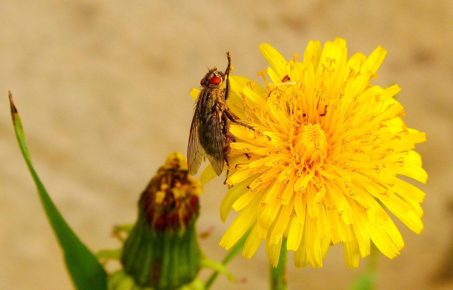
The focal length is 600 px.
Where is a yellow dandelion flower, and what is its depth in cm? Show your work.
Location: (321, 158)
Endpoints: (313, 42), (321, 265)
Apparent span = √((321 − 313)² + (265 − 42)²) = 223 px
Real span ≈ 2.8 cm
Depth = focal length × real span ÷ apparent span = 600 × 2.8 ÷ 223 = 7.5 cm
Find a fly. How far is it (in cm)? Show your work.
Location: (211, 122)
Endpoints: (195, 174), (227, 52)
Apparent span = √((227 − 195)² + (174 − 52)²) = 126 px
Real span ≈ 1.6 cm
Depth = focal length × real span ÷ apparent span = 600 × 1.6 ÷ 126 = 7.6 cm
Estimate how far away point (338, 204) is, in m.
0.074
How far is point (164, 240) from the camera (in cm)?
8.3
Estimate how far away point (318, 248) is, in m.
0.074
